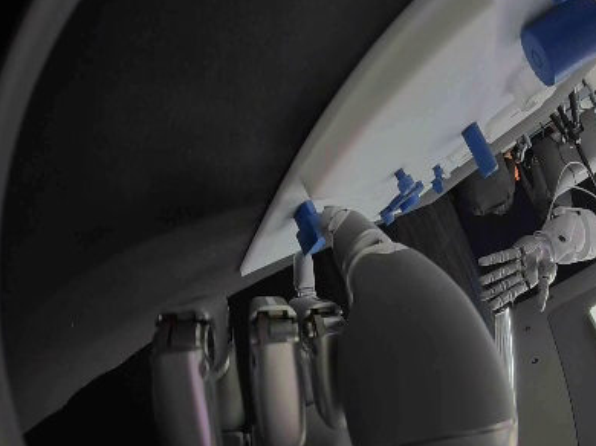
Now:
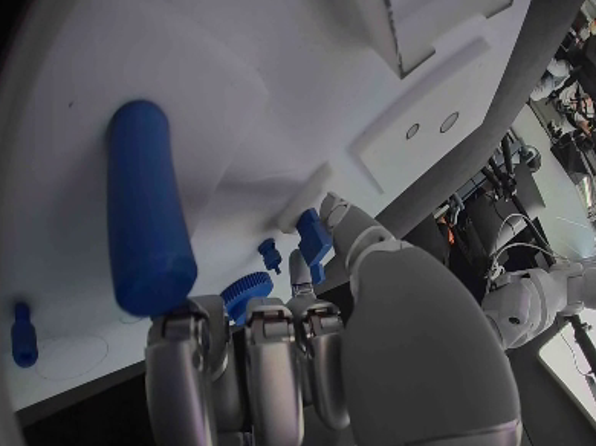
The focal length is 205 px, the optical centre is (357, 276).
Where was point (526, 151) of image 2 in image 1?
[594, 99]
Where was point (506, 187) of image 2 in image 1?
[571, 134]
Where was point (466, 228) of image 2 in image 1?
[532, 166]
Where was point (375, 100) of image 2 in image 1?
[503, 105]
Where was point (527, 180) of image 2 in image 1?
[595, 130]
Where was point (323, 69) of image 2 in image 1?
[496, 103]
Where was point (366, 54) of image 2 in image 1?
[508, 95]
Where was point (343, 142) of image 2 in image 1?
[486, 121]
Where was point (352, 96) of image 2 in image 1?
[498, 107]
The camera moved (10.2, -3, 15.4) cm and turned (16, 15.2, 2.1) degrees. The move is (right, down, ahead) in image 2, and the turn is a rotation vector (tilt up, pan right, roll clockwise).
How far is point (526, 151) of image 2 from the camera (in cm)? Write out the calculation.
Match in image 1: (594, 99)
Lens distortion: too large to triangulate
Depth ≈ 107.4 cm
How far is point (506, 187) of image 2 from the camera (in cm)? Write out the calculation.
Match in image 1: (571, 134)
Lens distortion: too large to triangulate
Depth ≈ 65.7 cm
